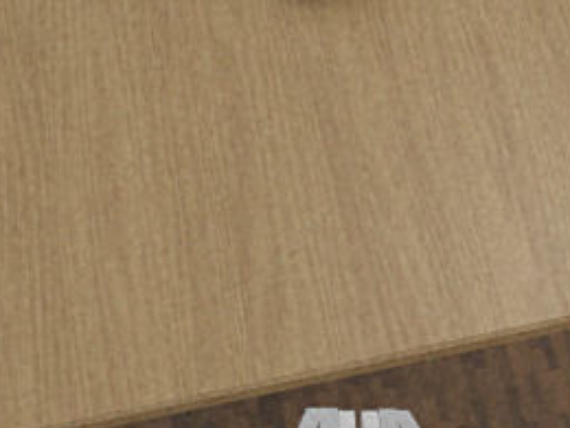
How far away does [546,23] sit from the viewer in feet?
1.00

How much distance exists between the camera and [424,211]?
0.29 metres

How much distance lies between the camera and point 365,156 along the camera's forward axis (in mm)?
299

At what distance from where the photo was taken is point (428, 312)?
279 millimetres

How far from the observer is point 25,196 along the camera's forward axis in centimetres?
31.3

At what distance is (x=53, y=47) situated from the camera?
332mm

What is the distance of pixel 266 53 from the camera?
1.042 ft
